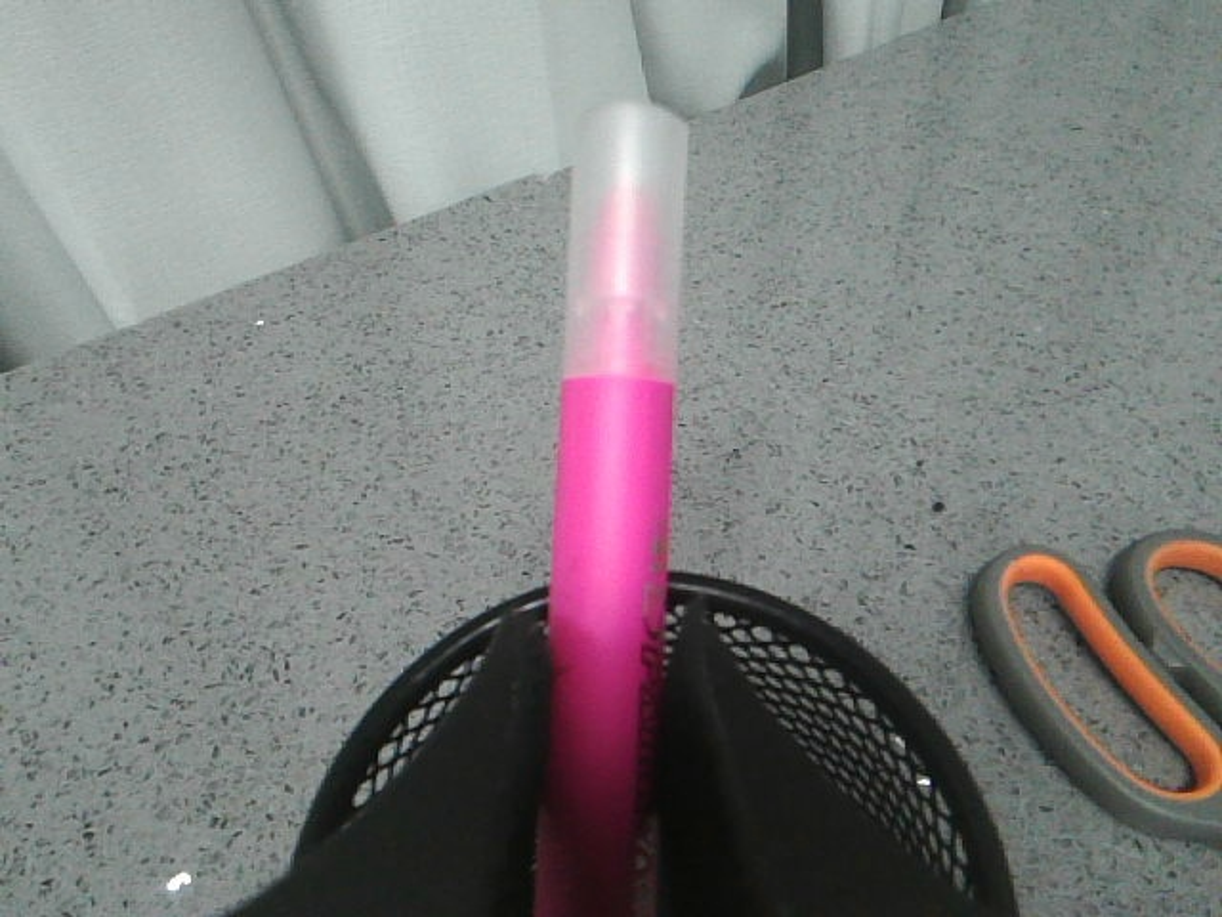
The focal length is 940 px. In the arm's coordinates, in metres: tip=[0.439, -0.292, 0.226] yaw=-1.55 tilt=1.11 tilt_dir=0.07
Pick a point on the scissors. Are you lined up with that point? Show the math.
Scissors: at (1159, 667)
Where the gripper would land, going straight down: (609, 688)
Error right in the image ≈ 0.123 m
Error up in the image ≈ 0.054 m
Image right, in the arm's axes = (cos(yaw), sin(yaw)) = (cos(-1.55), sin(-1.55)) = (0.021, -1.000)
Image up, in the arm's axes = (-sin(yaw), cos(yaw)) = (1.000, 0.021)
Move = error right · image right + error up · image up = 0.123 · (0.021, -1.000) + 0.054 · (1.000, 0.021) = (0.057, -0.122) m
Target = tip + move = (0.439, -0.292) + (0.057, -0.122) = (0.496, -0.414) m
Length of the move = √(0.057² + (-0.122)²) = 0.135 m
Lined up (within 0.02 m)? 0.135 ≥ 0.02, so no
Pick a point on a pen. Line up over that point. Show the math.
Pen: at (625, 230)
Where the gripper would land, going straight down: (609, 688)
Error right in the image ≈ 0.004 m
Error up in the image ≈ 0.030 m
Image right, in the arm's axes = (cos(yaw), sin(yaw)) = (cos(-1.55), sin(-1.55)) = (0.021, -1.000)
Image up, in the arm's axes = (-sin(yaw), cos(yaw)) = (1.000, 0.021)
Move = error right · image right + error up · image up = 0.004 · (0.021, -1.000) + 0.030 · (1.000, 0.021) = (0.030, -0.003) m
Target = tip + move = (0.439, -0.292) + (0.030, -0.003) = (0.469, -0.295) m
Length of the move = √(0.030² + (-0.003)²) = 0.030 m
Already lined up (within 0.02 m)? 0.030 ≥ 0.02, so no
